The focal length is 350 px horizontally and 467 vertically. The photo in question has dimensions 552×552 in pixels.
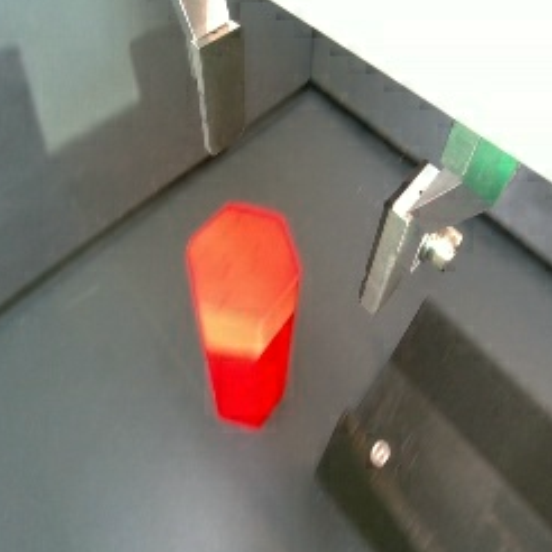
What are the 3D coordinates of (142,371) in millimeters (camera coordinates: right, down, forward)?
(-90, 48, 234)

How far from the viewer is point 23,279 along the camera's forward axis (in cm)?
24.8

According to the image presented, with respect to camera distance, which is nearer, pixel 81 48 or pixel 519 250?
pixel 81 48

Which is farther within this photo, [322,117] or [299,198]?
[322,117]

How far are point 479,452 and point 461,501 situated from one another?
2.7 centimetres

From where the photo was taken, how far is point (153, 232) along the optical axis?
0.288 metres

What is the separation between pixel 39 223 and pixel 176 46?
0.508ft

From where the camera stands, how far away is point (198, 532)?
0.637 feet

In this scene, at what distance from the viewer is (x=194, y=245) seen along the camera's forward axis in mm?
156

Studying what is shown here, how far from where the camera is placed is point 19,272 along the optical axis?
246 mm

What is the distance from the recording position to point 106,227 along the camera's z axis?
0.278 m

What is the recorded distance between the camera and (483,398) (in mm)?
212

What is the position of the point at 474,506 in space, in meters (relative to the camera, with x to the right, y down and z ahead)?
(0.114, 0.099, 0.202)

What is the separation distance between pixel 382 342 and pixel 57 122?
267 mm

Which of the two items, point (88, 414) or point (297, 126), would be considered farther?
point (297, 126)

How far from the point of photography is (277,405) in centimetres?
22.9

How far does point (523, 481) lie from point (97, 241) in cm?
31.4

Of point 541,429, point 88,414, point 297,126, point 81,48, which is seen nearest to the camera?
point 541,429

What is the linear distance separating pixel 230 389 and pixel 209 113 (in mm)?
108

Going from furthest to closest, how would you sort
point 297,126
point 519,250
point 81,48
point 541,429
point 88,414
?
1. point 297,126
2. point 519,250
3. point 81,48
4. point 88,414
5. point 541,429

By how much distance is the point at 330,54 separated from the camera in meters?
0.365

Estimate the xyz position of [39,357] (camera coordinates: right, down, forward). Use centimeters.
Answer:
(-16.1, 4.2, 23.4)

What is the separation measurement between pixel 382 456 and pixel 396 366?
0.049m
